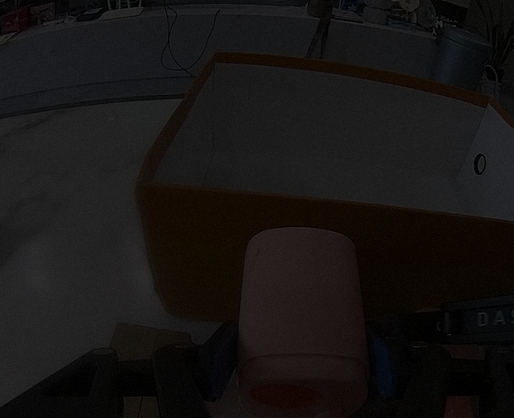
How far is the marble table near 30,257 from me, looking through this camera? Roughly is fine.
The estimated depth of the marble table near 30,257 from the camera is 288 millimeters.
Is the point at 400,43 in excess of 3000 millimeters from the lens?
No.
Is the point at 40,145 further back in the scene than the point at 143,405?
Yes.
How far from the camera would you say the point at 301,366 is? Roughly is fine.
From the lens, the point at 301,366 is about 112 millimeters away.
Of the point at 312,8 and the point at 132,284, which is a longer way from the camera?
Of the point at 312,8 and the point at 132,284, the more remote from the camera is the point at 312,8.
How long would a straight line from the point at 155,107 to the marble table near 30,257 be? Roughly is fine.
The point at 155,107 and the marble table near 30,257 sit about 284 millimeters from each other.
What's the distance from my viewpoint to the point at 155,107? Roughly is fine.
In this image, the depth of the point at 155,107 is roughly 498 millimeters.
